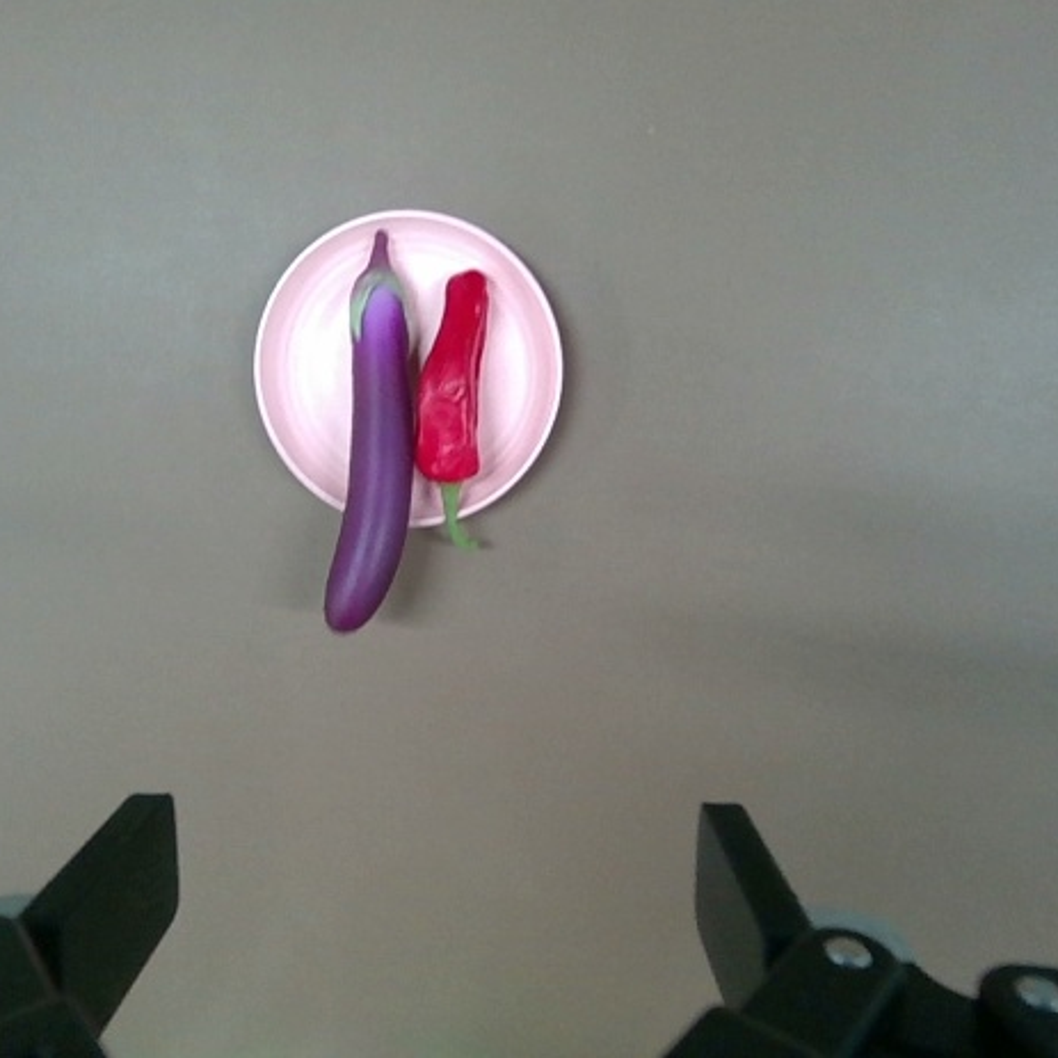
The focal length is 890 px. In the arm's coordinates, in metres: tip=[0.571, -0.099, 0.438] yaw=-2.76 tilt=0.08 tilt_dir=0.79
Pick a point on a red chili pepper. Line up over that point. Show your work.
Red chili pepper: pixel (449, 462)
Spot straight below the gripper: (527, 532)
Gap right in the picture: about -0.045 m
Gap up in the picture: about 0.051 m
Picture right, in the arm's axes = (cos(yaw), sin(yaw)) = (cos(-2.76), sin(-2.76)) = (-0.928, -0.372)
Picture up, in the arm's axes = (-sin(yaw), cos(yaw)) = (0.372, -0.928)
Move = gap right * picture right + gap up * picture up = -0.045 * (-0.928, -0.372) + 0.051 * (0.372, -0.928) = (0.061, -0.031) m
Target = tip + move = (0.571, -0.099) + (0.061, -0.031) = (0.632, -0.130) m
Distance to move = sqrt(0.061^2 + (-0.031)^2) = 0.068 m
Lined up before the move (within 0.02 m)? 0.068 >= 0.02, so no
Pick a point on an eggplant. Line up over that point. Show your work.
Eggplant: pixel (382, 412)
Spot straight below the gripper: (527, 532)
Gap right in the picture: about -0.084 m
Gap up in the picture: about 0.082 m
Picture right, in the arm's axes = (cos(yaw), sin(yaw)) = (cos(-2.76), sin(-2.76)) = (-0.928, -0.372)
Picture up, in the arm's axes = (-sin(yaw), cos(yaw)) = (0.372, -0.928)
Move = gap right * picture right + gap up * picture up = -0.084 * (-0.928, -0.372) + 0.082 * (0.372, -0.928) = (0.108, -0.045) m
Target = tip + move = (0.571, -0.099) + (0.108, -0.045) = (0.679, -0.144) m
Distance to move = sqrt(0.108^2 + (-0.045)^2) = 0.117 m
Lined up before the move (within 0.02 m)? 0.117 >= 0.02, so no
